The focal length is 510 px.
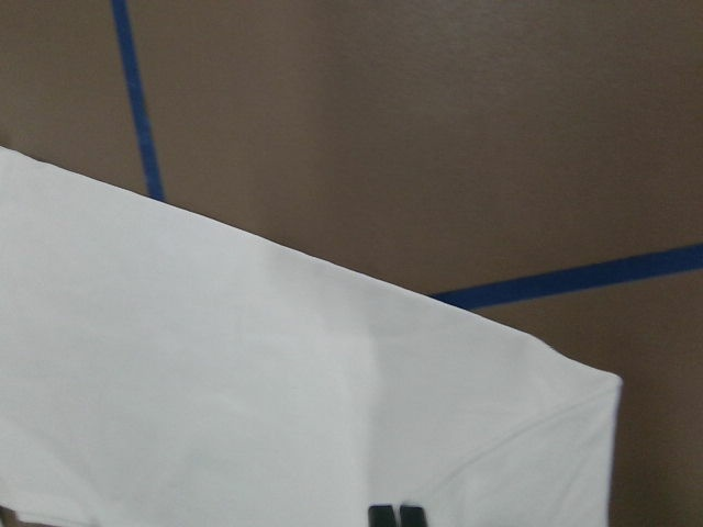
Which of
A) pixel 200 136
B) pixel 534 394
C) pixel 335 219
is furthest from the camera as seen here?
pixel 200 136

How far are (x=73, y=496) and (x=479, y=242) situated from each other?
0.274 metres

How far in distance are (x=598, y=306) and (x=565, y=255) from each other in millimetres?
25

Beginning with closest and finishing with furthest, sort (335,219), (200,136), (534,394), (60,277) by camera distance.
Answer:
(534,394)
(335,219)
(200,136)
(60,277)

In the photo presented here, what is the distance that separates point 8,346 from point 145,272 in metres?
0.112

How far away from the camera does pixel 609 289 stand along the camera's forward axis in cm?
21.0

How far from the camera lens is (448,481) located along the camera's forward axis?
0.730 feet

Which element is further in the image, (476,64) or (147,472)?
(147,472)

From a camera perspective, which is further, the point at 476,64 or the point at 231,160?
the point at 231,160

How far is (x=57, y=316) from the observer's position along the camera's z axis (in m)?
0.298

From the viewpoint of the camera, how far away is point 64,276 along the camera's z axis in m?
0.295

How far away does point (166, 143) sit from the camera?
0.271 metres

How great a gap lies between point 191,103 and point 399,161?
0.381 ft

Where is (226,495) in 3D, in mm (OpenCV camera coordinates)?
(-66, 122, 265)

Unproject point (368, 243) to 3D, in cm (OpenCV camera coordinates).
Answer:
(0.7, -0.9, 24.0)

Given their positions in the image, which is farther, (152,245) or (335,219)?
(152,245)

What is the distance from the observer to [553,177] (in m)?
0.216

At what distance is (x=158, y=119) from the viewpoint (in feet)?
0.893

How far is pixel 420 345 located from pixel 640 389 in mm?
92

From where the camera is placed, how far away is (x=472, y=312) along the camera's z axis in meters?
0.227

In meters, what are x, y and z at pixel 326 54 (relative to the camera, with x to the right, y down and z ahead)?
(-0.012, -0.099, 0.243)

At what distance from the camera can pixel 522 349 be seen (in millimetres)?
220

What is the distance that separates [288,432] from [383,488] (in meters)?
0.054
